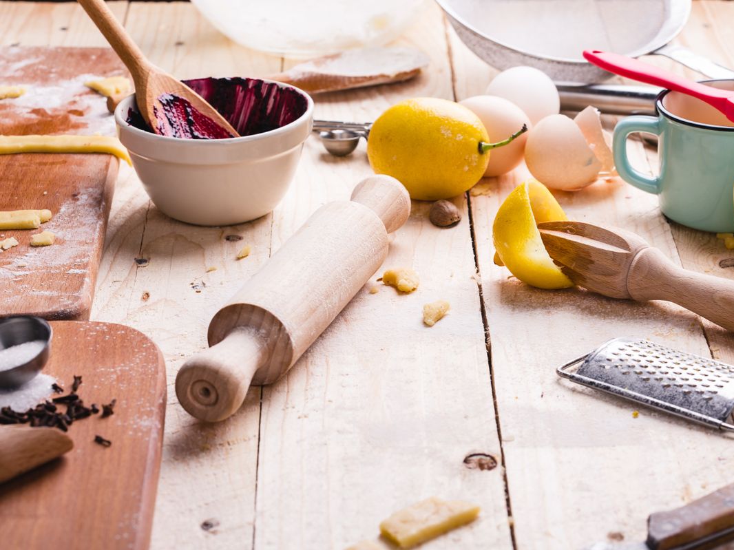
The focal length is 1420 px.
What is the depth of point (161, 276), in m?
0.772
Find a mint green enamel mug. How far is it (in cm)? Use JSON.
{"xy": [702, 153], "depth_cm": 79.0}
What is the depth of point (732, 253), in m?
0.800
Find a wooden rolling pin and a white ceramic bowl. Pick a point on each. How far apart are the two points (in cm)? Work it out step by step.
Wooden rolling pin: at (292, 299), depth ≈ 68.0 cm
White ceramic bowl: at (216, 168), depth ≈ 78.5 cm
Gap across the image ≈ 8.9 cm
Depth gap = 78.5 - 68.0 = 10.5 cm
Straight-line distance = √(gap across the image² + depth gap²) = √(8.9² + 10.5²) = 13.8 cm
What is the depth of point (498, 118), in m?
0.870
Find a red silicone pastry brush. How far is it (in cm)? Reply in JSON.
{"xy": [717, 97], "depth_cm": 78.4}
